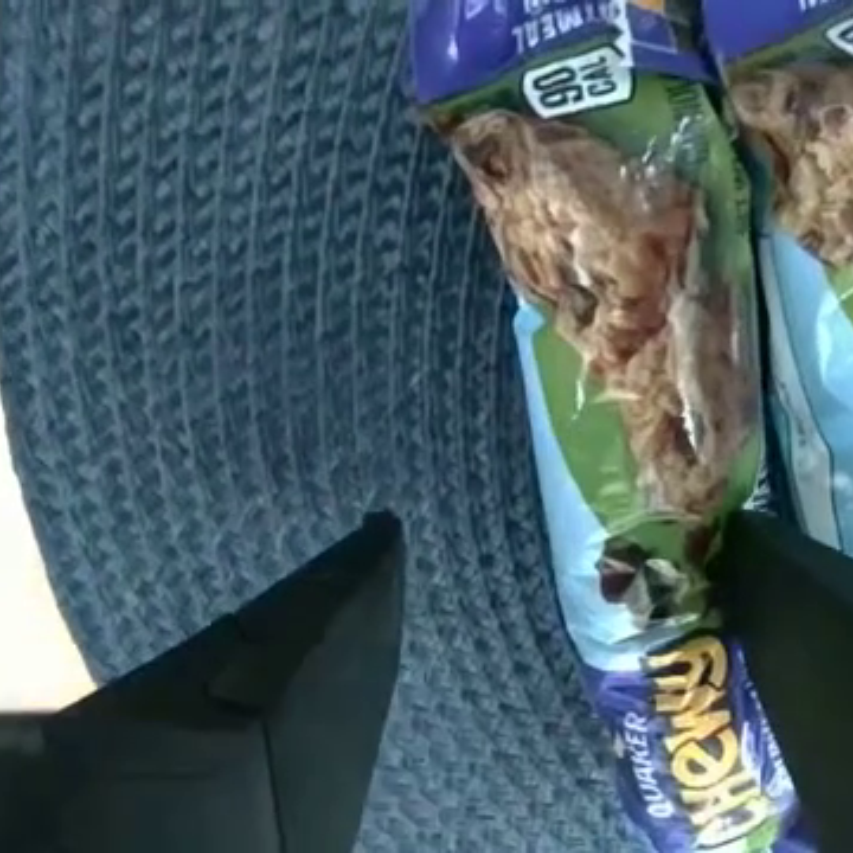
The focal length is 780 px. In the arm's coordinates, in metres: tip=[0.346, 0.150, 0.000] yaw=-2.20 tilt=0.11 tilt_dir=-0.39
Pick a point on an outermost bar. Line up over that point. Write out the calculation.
Outermost bar: at (645, 427)
Spot straight below the gripper: (584, 551)
Offset right in the picture ~ 0.005 m
Offset up in the picture ~ 0.022 m
Picture right, in the arm's axes = (cos(yaw), sin(yaw)) = (cos(-2.20), sin(-2.20)) = (-0.589, -0.808)
Picture up, in the arm's axes = (-sin(yaw), cos(yaw)) = (0.808, -0.589)
Move = offset right * picture right + offset up * picture up = 0.005 * (-0.589, -0.808) + 0.022 * (0.808, -0.589) = (0.015, -0.017) m
New position = tip + move = (0.346, 0.150) + (0.015, -0.017) = (0.361, 0.133) m
Distance to move = sqrt(0.015**2 + (-0.017)**2) = 0.023 m
Already lined up (within 0.02 m)? 0.023 >= 0.02, so no
